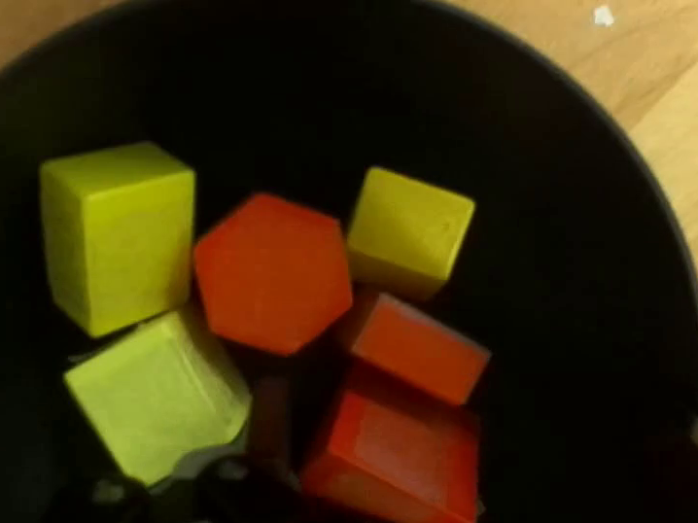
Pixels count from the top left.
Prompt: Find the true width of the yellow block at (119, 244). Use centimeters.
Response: about 3.3 cm

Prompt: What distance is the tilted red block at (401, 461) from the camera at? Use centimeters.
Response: about 16.8 cm

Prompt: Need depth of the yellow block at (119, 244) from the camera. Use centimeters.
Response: about 15.2 cm

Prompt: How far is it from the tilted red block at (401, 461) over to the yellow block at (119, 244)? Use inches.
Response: about 3.2 in

